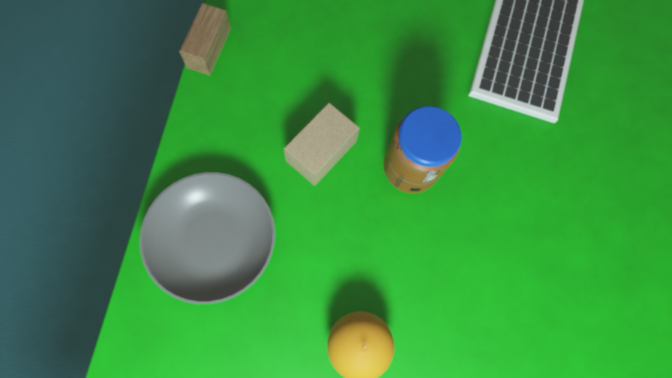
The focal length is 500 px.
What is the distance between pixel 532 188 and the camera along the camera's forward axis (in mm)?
701

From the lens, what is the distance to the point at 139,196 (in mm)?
1587

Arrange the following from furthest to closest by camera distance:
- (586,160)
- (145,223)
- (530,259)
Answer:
1. (586,160)
2. (530,259)
3. (145,223)

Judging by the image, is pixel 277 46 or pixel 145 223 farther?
pixel 277 46

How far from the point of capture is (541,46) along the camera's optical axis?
749 millimetres

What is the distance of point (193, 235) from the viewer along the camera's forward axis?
2.149 ft

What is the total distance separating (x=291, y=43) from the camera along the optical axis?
0.745m

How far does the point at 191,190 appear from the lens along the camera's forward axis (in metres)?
0.656

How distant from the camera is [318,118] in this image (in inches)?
25.94

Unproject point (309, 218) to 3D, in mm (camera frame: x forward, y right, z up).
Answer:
(673, -36, -40)

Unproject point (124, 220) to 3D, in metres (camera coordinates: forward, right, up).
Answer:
(1.564, -0.660, -0.097)

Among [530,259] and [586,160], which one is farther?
[586,160]

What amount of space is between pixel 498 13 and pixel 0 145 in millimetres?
1578

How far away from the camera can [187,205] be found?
25.99 inches

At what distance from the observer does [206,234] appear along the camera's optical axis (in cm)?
65.6

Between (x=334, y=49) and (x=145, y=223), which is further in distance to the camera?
(x=334, y=49)

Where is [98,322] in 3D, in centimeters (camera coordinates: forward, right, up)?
(147.7, -69.9, -39.4)

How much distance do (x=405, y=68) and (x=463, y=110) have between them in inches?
4.14

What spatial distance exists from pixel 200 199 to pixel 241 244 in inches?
3.21

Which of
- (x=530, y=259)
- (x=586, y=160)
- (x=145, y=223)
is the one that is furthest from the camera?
(x=586, y=160)

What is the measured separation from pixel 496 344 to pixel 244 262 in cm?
33.9

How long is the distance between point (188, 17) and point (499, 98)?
54.35 inches

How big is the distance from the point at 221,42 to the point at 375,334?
460mm
